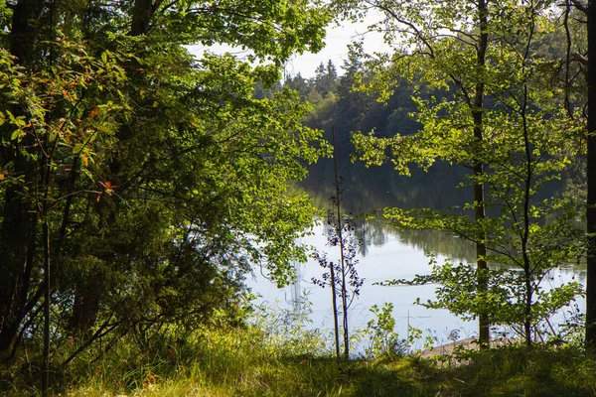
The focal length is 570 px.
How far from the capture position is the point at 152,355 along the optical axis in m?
4.48

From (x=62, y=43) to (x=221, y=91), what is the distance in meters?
3.13

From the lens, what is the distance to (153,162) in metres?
4.12

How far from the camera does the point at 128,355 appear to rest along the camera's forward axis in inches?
171

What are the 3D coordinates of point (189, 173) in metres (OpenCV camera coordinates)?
(-0.81, -0.19, 4.22)

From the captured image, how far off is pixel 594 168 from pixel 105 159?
5.08 metres

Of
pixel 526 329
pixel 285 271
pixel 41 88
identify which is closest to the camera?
pixel 41 88

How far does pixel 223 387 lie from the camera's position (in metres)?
4.18

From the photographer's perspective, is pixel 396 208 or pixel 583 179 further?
pixel 583 179

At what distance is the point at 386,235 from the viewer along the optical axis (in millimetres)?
24297

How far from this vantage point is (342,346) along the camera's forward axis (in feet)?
24.2

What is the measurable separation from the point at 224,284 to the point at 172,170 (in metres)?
0.97

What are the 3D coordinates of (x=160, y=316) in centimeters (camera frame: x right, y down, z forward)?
(-103, 88, 421)

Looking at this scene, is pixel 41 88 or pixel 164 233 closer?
pixel 41 88

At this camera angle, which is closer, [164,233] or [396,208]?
[164,233]

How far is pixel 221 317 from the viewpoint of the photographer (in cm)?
470

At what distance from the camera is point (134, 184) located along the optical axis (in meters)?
4.21

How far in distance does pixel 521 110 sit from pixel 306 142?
11.6ft

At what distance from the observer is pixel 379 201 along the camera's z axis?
34.7 metres

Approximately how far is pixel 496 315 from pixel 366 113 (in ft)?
174

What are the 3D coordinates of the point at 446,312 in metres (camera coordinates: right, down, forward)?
(3.34, 2.56, 12.70)

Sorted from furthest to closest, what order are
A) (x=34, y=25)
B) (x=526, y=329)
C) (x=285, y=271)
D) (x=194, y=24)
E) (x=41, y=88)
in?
1. (x=285, y=271)
2. (x=194, y=24)
3. (x=526, y=329)
4. (x=34, y=25)
5. (x=41, y=88)

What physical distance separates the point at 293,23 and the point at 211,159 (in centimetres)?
293
